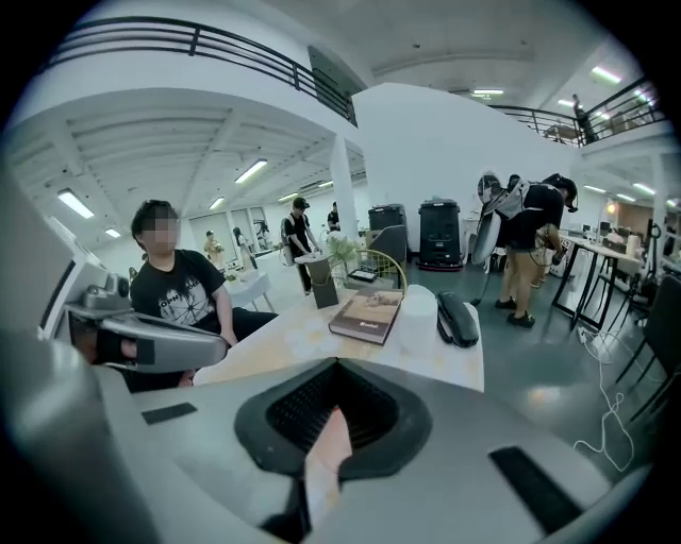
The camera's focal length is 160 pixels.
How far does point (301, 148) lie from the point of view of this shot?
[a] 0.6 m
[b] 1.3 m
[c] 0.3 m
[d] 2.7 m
d

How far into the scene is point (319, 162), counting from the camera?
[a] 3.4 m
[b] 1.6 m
a

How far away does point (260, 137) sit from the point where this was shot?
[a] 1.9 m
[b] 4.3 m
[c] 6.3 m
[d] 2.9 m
a

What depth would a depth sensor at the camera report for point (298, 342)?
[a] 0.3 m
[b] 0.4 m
b

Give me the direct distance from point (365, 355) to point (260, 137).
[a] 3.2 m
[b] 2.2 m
a

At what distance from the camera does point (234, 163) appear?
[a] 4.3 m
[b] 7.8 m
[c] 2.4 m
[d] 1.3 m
c

